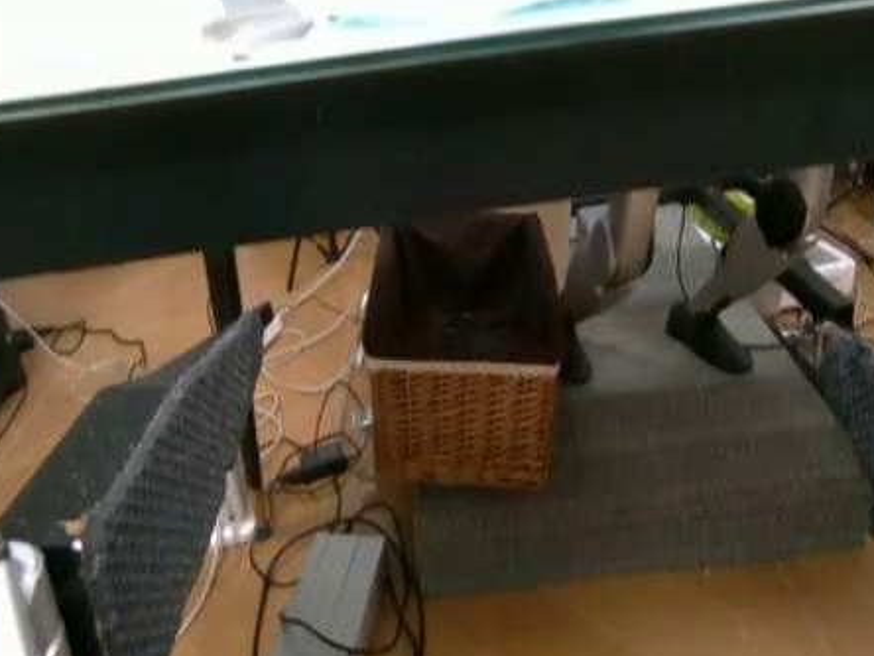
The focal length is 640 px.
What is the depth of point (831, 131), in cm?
21.3
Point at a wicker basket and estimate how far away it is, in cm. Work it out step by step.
Position in the image: (455, 420)
Edges: (375, 419), (554, 429)
Size in pixels = √((554 - 375)² + (429 - 419)²) = 179 px
True size ≈ 29.5 cm
Distance from the camera = focal length · true size / size in pixels = 640 · 29.5 / 179 = 105.5 cm
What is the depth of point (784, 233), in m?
1.109
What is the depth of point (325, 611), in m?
1.027
